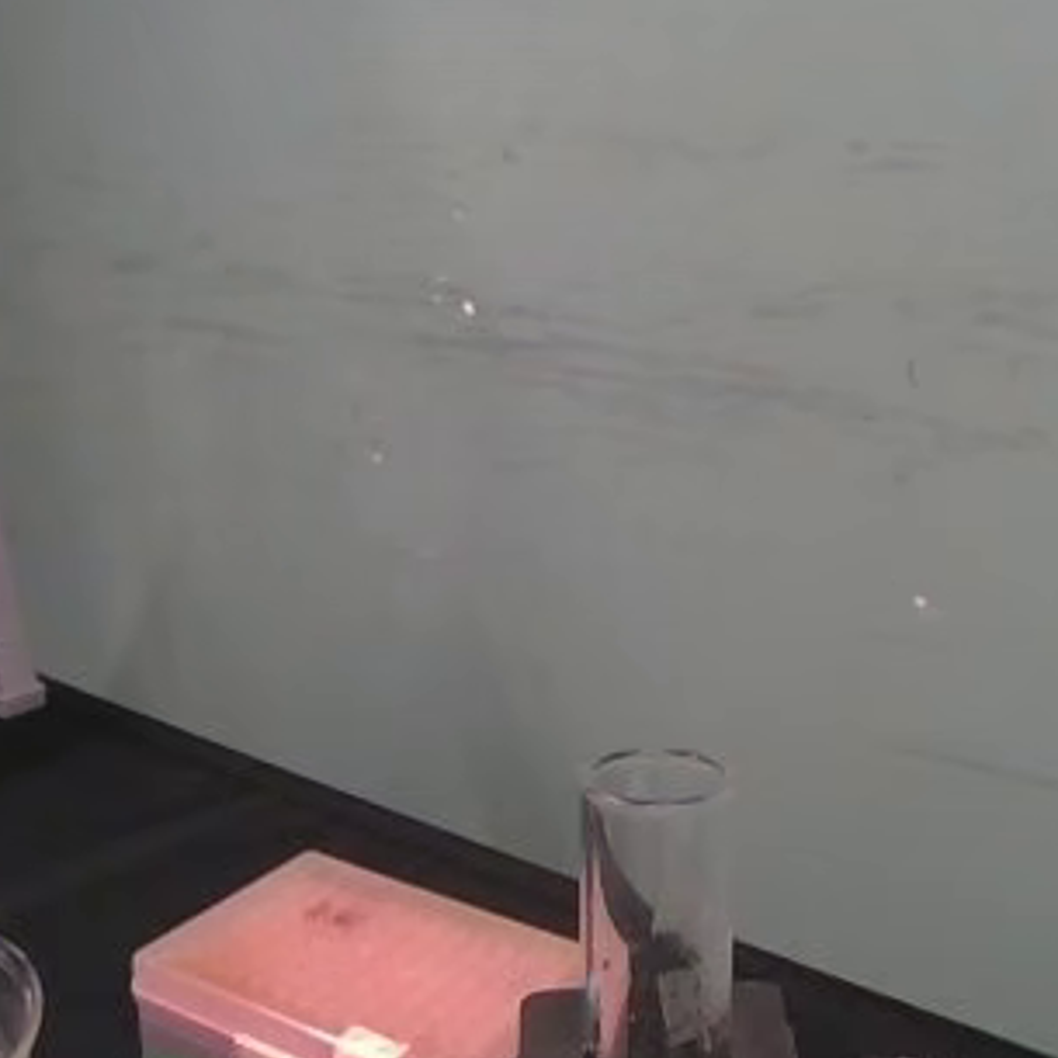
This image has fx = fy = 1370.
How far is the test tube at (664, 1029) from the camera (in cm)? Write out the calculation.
Physical size ≈ 1.6 cm
Edges: (590, 1031), (729, 1028)
Size in the image = √((729 - 590)² + (1031 - 1028)²) = 139 px
Depth = focal length · physical size / size in the image = 1370 · 1.6 / 139 = 15.8 cm
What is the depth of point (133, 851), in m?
0.584
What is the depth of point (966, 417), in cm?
72.0
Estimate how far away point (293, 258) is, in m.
0.981
